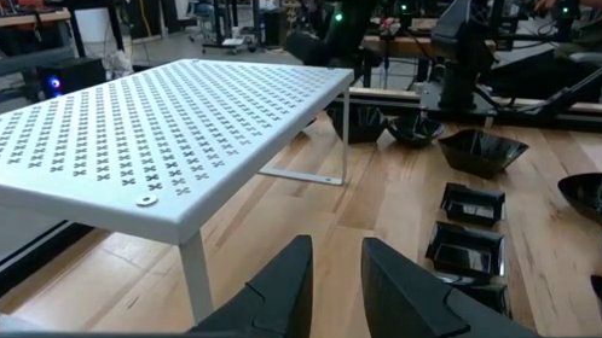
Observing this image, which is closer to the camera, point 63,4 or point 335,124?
point 335,124

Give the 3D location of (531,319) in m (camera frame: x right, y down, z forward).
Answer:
(0.171, 0.112, 0.280)

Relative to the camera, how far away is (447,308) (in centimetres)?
6.6

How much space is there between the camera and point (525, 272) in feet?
1.07

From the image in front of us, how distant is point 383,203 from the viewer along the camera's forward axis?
44.0cm

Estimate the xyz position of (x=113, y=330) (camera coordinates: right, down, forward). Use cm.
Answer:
(-13.8, 11.9, 28.3)

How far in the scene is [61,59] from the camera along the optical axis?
309.7 centimetres

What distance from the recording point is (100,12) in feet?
10.36

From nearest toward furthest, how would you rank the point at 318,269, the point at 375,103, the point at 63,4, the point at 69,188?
the point at 69,188 < the point at 318,269 < the point at 375,103 < the point at 63,4

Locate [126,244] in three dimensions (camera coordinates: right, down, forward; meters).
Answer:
(-0.170, 0.074, 0.380)

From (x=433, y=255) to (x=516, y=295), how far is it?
73mm

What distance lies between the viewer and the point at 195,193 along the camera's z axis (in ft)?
0.60

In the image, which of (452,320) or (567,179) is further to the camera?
(567,179)

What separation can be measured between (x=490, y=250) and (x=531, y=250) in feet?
0.14

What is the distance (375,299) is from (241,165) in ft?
0.45

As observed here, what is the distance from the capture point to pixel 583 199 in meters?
0.42

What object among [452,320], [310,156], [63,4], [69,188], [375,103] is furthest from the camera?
[63,4]

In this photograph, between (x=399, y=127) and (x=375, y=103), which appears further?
(x=375, y=103)

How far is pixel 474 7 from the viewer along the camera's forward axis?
618 mm

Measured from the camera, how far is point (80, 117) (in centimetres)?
29.3

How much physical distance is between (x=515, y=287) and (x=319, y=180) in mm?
250

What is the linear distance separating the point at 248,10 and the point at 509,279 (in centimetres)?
393.8

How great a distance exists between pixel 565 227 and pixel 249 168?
13.62 inches
